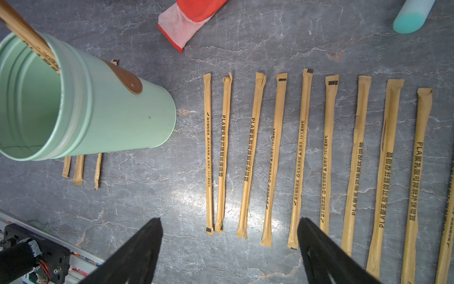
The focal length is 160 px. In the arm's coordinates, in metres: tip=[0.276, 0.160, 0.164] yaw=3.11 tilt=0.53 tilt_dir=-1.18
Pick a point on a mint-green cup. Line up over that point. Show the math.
Mint-green cup: at (74, 113)
Going straight down, the gripper lands at: (251, 176)
Offset right in the picture ≈ -0.131 m
Offset up in the picture ≈ 0.069 m
Picture right, in the arm's axes = (cos(yaw), sin(yaw)) = (cos(3.11), sin(3.11)) = (-1.000, 0.032)
Picture up, in the arm's axes = (-sin(yaw), cos(yaw)) = (-0.032, -1.000)
Move = offset right × picture right + offset up × picture up = -0.131 × (-1.000, 0.032) + 0.069 × (-0.032, -1.000) = (0.129, -0.073) m
Goal = tip + move = (0.276, 0.160) + (0.129, -0.073) = (0.405, 0.087) m
Length of the move = √(0.129² + (-0.073)²) = 0.148 m
Lined up already (within 0.02 m)? 0.148 ≥ 0.02, so no
